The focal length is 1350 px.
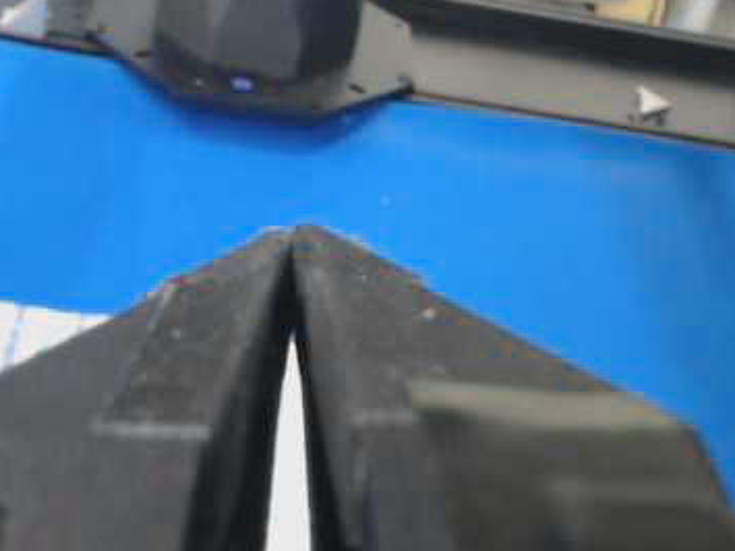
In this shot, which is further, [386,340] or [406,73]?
[406,73]

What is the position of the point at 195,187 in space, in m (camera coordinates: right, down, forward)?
(-0.094, -0.048, 0.732)

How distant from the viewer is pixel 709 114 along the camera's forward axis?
948 mm

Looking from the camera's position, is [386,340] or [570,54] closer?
[386,340]

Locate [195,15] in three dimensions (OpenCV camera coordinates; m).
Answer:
(-0.103, -0.156, 0.800)

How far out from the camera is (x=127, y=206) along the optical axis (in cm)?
70.3

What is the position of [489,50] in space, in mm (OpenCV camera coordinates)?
(89, -164, 980)

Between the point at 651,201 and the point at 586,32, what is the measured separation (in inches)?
9.38

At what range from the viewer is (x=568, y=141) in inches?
33.93

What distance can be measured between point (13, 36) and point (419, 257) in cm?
32.0

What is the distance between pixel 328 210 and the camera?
73.4cm

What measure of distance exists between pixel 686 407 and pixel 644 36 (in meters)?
0.441

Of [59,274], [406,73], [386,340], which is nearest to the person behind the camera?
[386,340]

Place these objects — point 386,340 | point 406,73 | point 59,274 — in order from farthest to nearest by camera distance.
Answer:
point 406,73, point 59,274, point 386,340

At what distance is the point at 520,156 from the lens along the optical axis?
83.3 cm

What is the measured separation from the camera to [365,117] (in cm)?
83.9

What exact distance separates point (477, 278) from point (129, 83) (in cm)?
26.5

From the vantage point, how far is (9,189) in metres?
0.696

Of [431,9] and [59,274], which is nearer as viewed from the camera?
[59,274]

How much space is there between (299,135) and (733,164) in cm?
28.5

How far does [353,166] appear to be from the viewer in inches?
30.75

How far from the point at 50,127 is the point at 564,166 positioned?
0.310 metres

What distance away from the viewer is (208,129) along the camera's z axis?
791mm
